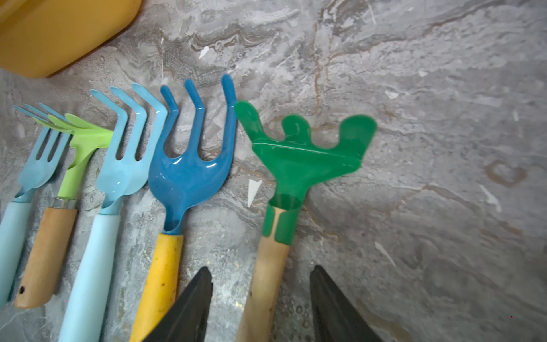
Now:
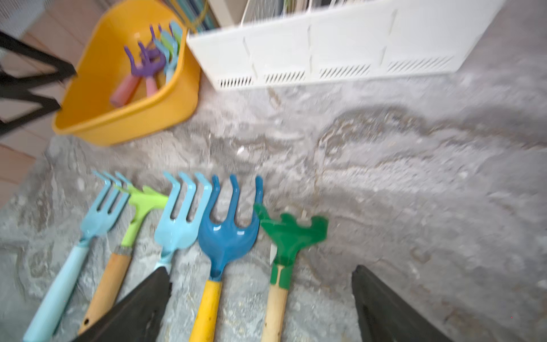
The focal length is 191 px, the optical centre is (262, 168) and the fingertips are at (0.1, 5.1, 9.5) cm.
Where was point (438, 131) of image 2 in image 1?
out of view
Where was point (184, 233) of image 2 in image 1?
[132, 175]
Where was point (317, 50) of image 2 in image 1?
out of view
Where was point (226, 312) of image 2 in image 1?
[191, 274]
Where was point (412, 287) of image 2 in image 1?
[485, 226]
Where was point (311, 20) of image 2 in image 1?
out of view
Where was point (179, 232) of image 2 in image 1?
[127, 174]
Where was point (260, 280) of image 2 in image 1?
[235, 229]
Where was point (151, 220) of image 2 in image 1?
[97, 164]
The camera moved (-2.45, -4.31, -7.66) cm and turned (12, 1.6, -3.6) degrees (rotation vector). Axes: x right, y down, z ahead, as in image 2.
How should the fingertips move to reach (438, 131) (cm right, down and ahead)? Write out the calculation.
Match in image 1: out of view, so can't triangulate
Depth ≈ 20.8 cm
Right of the camera ≈ 19.3 cm
Down from the camera ≈ -3.8 cm
From the fingertips = (right, down, depth) − fingertips = (19.3, -3.8, 20.8) − (0.1, 5.1, 9.5) = (19.2, -8.9, 11.3) cm
Between the fingers? no
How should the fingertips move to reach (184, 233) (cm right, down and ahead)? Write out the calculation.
Match in image 1: (132, 175)
Lens distortion: small
With the camera's turn undone = (132, 175) rotated by (-12, -1.6, 3.6) degrees = (119, 208)
Shift in x = 119 − 184 = -65 px
Pixels from centre = 119 − 262 = -143 px
Depth = (focal length × move right − pixels from centre × move ahead) / shift = (191 × (-2.45) − (-143) × (-7.66)) / (-65) = (-467.95 − 1095.38) / (-65) = -1563.33 / (-65) = 24.1 cm
Right of the camera ≈ -9.9 cm
Down from the camera ≈ 7.6 cm
From the fingertips = (right, down, depth) − fingertips = (-9.9, 7.6, 24.1) − (0.1, 5.1, 9.5) = (-10.0, 2.5, 14.6) cm
Between the fingers? no
